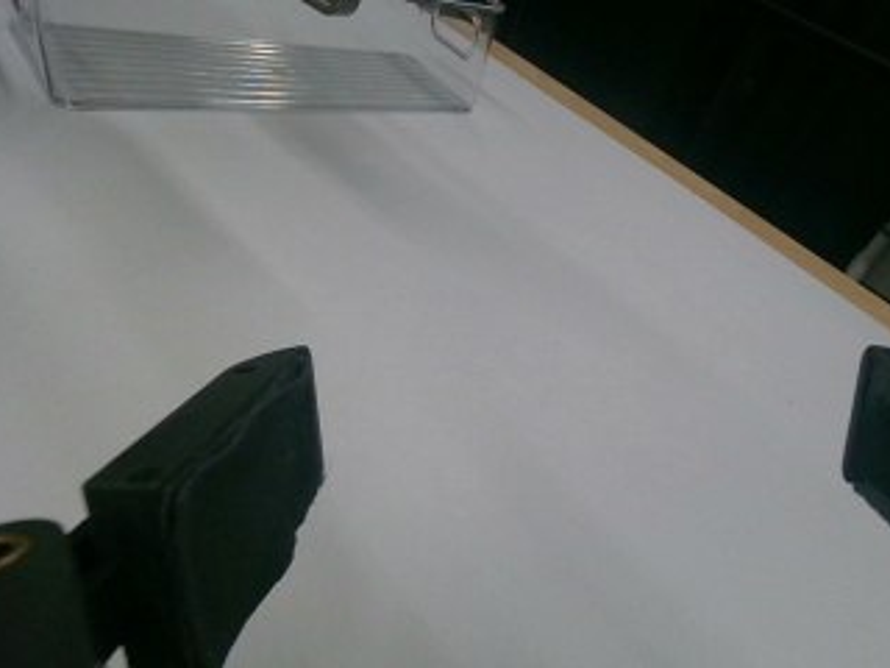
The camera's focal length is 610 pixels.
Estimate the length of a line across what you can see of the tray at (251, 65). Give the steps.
Real size ≈ 25.3 cm
Opposite edges: (23, 57), (485, 57)
Apparent size = 485 − 23 = 462 px
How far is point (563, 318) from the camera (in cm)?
28.7
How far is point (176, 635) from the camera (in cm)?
6.0
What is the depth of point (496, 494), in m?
0.200
